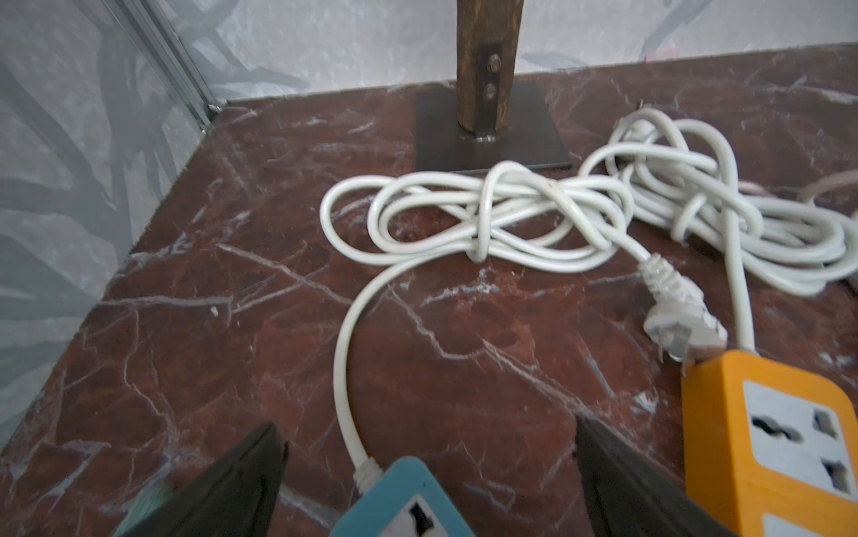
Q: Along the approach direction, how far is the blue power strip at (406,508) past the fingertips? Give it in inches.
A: about 0.2 inches
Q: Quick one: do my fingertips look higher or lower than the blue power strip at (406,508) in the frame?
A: higher
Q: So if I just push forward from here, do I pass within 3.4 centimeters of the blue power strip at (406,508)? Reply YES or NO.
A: NO
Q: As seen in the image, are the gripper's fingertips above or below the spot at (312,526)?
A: above
